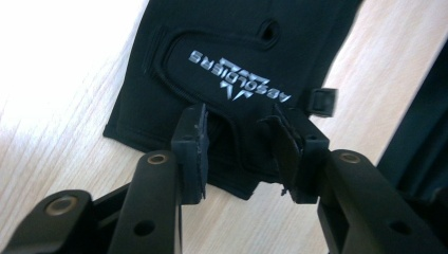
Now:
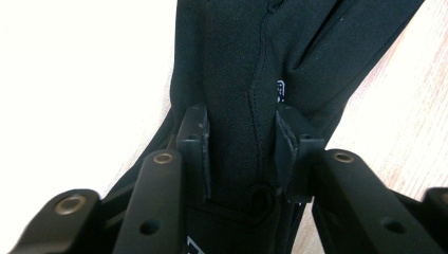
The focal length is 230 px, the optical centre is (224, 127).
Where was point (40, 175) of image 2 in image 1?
[61, 25]
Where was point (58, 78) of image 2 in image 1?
out of view
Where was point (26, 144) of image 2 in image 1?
out of view
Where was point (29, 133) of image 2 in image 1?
out of view
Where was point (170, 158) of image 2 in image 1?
on the gripper
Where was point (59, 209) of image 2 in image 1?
on the gripper
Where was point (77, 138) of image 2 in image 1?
out of view
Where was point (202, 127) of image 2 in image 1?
on the gripper
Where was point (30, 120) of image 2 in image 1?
out of view
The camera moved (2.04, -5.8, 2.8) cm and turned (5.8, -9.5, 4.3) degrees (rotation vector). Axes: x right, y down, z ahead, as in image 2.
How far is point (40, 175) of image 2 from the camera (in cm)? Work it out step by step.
Same point in image 1: (61, 25)
Lens distortion: small
With the camera's turn undone = (61, 25) rotated by (-5.8, 9.5, -4.3) degrees = (112, 69)
Parallax in y = 69 - 175 = -106 px
Pixels from centre = 69 - 127 = -58 px
Depth = (focal length * move down - pixels from centre * move ahead) / parallax = (230 * (-5.8) - (-58) * 2.8) / (-106) = (-1334 - (-162.4)) / (-106) = -1171.6 / (-106) = 11.1 cm
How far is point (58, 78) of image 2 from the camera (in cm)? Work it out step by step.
Same point in image 1: out of view, so can't triangulate
Depth by eye: about 11.3 cm
